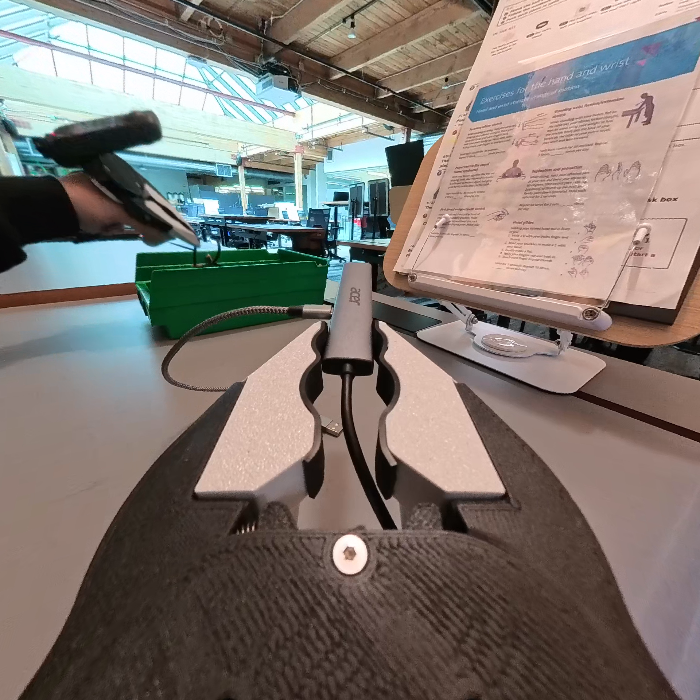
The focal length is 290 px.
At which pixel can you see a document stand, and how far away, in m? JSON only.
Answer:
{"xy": [530, 352], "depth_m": 0.421}

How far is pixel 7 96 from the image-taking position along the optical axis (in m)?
4.374

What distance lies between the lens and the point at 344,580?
4.7 centimetres

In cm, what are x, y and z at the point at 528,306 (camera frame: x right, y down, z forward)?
(17.6, -4.3, 29.0)

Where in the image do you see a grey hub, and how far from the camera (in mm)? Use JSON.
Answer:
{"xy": [350, 314], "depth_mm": 147}

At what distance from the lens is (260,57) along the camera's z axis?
4.526m

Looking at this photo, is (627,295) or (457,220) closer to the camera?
(627,295)

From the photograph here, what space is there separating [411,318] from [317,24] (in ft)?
19.500

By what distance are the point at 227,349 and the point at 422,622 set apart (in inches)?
16.28

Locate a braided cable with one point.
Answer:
(209, 323)

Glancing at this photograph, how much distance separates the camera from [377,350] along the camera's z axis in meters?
0.127

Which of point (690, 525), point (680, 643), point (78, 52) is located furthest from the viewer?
point (78, 52)

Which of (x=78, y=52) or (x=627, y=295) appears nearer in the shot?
(x=627, y=295)

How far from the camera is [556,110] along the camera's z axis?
0.328 meters

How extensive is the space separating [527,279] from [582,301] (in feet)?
0.175

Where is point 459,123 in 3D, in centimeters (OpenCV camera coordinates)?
(15.1, -31.2, 40.5)

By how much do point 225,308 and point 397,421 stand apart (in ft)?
1.427

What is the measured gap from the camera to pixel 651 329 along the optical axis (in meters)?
0.248

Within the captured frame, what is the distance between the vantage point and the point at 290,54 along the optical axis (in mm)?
4795

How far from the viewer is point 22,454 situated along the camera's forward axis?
8.83 inches
